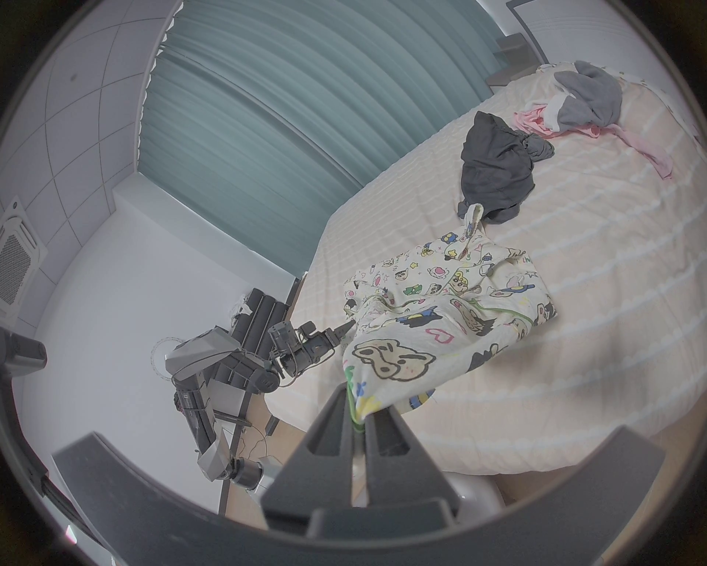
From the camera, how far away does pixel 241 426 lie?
1.743 metres

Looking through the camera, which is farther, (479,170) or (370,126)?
(370,126)

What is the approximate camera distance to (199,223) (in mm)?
1995

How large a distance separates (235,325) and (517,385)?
2427 mm

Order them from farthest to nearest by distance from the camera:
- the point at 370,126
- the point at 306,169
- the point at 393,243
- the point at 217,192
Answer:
the point at 217,192
the point at 306,169
the point at 370,126
the point at 393,243

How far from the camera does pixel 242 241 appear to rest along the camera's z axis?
7.717 ft

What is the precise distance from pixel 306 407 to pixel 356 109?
5.772ft

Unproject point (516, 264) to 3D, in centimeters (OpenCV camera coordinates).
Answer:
(29.5, -3.4, 28.1)

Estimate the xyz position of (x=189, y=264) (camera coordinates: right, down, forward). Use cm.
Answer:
(-197.0, -22.8, 184.2)

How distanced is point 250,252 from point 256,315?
0.884 meters

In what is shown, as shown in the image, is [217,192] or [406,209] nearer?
[406,209]

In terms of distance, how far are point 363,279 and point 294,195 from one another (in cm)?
150.9

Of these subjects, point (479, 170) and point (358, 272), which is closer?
point (479, 170)

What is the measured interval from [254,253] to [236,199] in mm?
836

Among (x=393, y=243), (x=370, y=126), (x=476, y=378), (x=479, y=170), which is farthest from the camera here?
(x=370, y=126)

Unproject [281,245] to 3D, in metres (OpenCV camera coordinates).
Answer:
(-0.930, -0.484, 2.360)

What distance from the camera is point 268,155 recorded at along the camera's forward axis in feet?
4.693

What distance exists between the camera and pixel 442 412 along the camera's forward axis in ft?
0.888

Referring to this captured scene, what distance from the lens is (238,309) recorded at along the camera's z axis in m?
2.133

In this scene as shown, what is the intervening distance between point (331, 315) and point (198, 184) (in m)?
2.327

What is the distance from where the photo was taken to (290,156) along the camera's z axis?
1.432 metres

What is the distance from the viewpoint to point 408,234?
2.040ft

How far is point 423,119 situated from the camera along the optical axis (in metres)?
1.078
